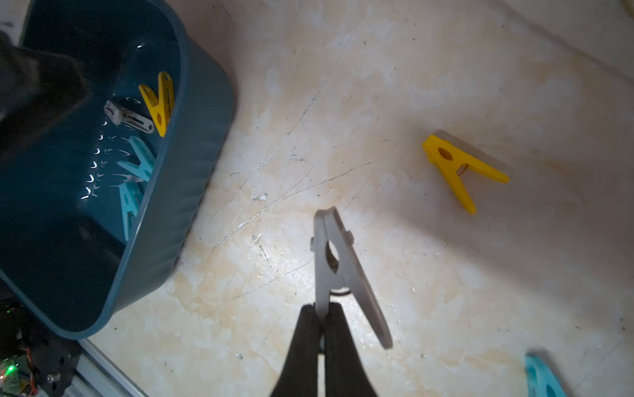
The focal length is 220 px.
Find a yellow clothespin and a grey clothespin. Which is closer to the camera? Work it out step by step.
Yellow clothespin: pixel (445, 154), depth ≈ 15.3 cm
Grey clothespin: pixel (337, 275), depth ≈ 8.4 cm
Depths: 8.4 < 15.3
Closer: grey clothespin
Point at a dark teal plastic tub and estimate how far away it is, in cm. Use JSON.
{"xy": [71, 266], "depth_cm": 21.4}
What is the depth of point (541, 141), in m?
0.14
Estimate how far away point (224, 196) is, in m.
0.21
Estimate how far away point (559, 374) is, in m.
0.15
